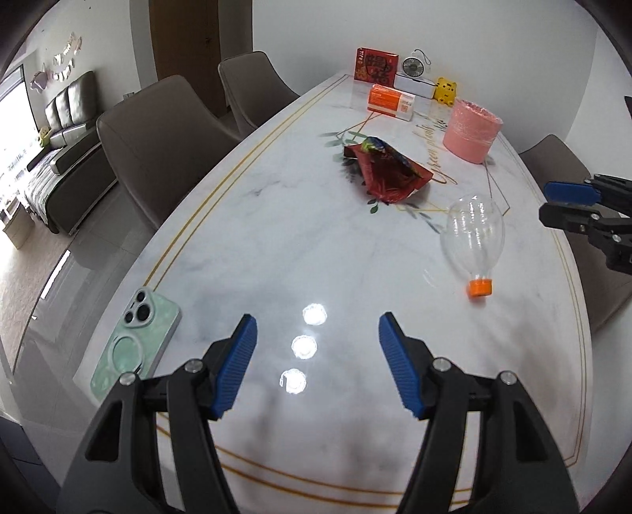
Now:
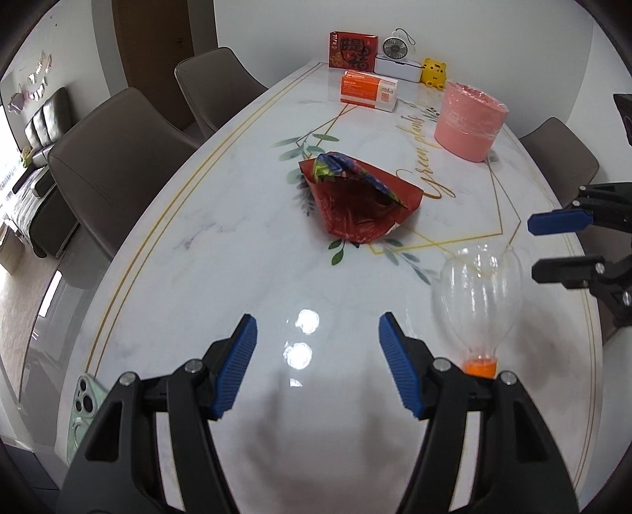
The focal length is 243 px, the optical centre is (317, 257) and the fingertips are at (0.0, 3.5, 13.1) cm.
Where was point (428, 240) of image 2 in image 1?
[437, 207]
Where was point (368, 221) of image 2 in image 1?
[395, 189]
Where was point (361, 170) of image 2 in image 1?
[394, 150]
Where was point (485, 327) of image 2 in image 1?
[480, 258]
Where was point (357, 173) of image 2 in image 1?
[391, 152]
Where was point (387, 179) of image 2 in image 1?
[409, 160]
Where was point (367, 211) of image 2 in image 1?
[394, 182]
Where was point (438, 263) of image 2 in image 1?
[444, 221]
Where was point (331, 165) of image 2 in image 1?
[376, 143]
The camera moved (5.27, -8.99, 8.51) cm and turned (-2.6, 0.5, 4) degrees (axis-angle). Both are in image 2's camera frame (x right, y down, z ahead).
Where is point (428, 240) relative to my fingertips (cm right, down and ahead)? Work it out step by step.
Same point in image 1: (437, 207)
Lens distortion: too large to triangulate
Depth by eye ≈ 26.8 cm
Right of the camera ≈ 13.3 cm
Down from the camera ≈ -2.0 cm
From the fingertips = (right, down, depth) − fingertips = (13.3, -2.0, 26.8) − (0.0, 3.5, 13.1) = (13.3, -5.5, 13.7) cm
Between the fingers? no
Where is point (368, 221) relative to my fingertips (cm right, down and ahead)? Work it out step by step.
Same point in image 1: (395, 189)
Lens distortion: too large to triangulate
Depth by eye ≈ 26.0 cm
Right of the camera ≈ 5.6 cm
Down from the camera ≈ -3.9 cm
From the fingertips = (right, down, depth) − fingertips = (5.6, -3.9, 26.0) − (0.0, 3.5, 13.1) = (5.6, -7.4, 12.9) cm
Between the fingers? no
